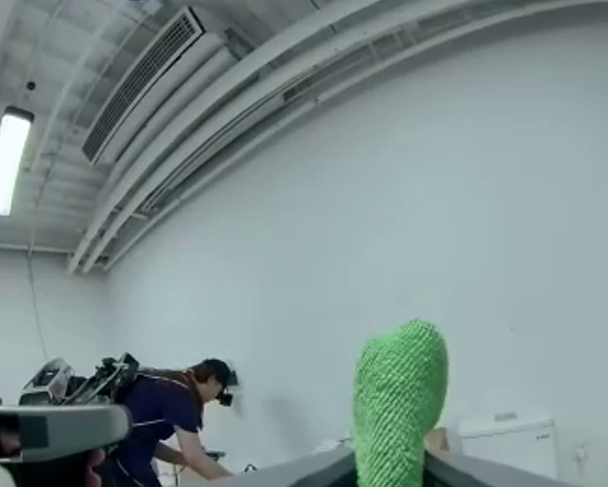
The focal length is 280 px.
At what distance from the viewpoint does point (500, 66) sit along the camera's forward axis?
1203 millimetres

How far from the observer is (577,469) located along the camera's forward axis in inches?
21.49

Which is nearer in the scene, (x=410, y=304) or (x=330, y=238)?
(x=410, y=304)

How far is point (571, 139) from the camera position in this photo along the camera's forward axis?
0.919 meters

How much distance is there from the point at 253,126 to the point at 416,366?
2.169 m

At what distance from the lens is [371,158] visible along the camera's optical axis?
59.69 inches

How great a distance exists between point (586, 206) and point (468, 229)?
54.0 cm

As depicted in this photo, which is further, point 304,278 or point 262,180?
point 262,180

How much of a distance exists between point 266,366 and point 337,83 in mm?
1741

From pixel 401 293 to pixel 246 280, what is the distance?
105.0 cm

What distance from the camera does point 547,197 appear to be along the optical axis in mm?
939

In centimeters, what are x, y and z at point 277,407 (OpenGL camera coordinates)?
(-20.4, -96.1, -155.0)

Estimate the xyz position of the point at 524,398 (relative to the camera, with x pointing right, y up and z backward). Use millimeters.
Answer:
(881, -608, -789)

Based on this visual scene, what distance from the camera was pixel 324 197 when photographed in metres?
1.642

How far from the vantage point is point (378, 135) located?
1.523 m

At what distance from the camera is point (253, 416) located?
1.658 m

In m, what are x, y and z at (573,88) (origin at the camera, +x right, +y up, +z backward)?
(1.209, 0.872, -0.953)

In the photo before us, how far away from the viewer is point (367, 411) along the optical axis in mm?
80

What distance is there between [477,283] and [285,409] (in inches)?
50.81

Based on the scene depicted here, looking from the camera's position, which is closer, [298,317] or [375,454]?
[375,454]

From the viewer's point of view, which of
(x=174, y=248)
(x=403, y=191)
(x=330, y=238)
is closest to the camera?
(x=403, y=191)

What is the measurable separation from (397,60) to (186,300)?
7.231 ft

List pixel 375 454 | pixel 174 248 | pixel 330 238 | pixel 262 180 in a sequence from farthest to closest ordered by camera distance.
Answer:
1. pixel 174 248
2. pixel 262 180
3. pixel 330 238
4. pixel 375 454
